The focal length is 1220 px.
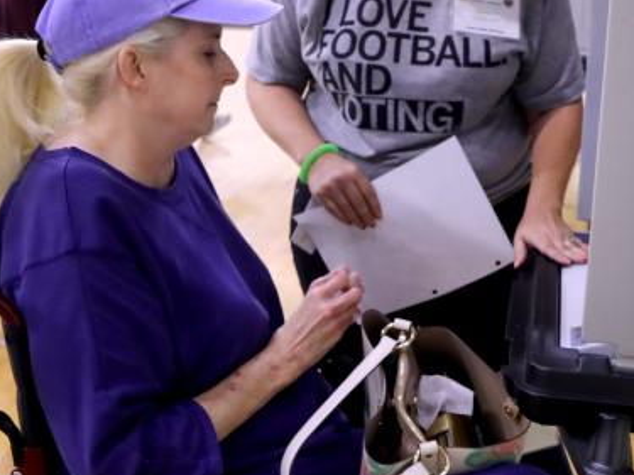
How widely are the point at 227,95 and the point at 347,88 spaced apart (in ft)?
24.9

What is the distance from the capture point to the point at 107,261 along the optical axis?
3.96 ft

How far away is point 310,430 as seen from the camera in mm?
1216

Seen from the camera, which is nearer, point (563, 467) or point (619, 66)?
point (619, 66)

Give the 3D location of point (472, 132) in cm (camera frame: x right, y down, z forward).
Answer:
(23, -15, 179)

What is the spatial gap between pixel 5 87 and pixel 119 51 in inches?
5.6

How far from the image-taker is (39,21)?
4.41ft

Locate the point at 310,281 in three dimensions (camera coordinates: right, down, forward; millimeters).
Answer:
(-11, 68, 1867)

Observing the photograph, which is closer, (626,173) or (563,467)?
(626,173)

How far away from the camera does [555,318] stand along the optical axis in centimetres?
121

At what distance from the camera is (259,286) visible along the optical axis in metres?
1.53

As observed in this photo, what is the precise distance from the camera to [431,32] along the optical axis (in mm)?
1724

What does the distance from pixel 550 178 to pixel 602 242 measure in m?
0.74

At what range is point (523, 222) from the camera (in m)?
1.60

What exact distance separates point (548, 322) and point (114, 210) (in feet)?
1.47

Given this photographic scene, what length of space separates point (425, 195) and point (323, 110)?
293 mm

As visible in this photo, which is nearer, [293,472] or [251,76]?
[293,472]

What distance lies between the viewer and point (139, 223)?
126 centimetres

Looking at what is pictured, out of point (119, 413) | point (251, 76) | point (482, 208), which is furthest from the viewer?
point (251, 76)

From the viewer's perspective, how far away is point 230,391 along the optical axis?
127 centimetres

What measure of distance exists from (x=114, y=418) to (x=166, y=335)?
12 cm

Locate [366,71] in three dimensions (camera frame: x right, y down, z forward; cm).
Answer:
(7, -23, 175)

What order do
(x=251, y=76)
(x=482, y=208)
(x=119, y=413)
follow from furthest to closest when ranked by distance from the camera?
(x=251, y=76) → (x=482, y=208) → (x=119, y=413)
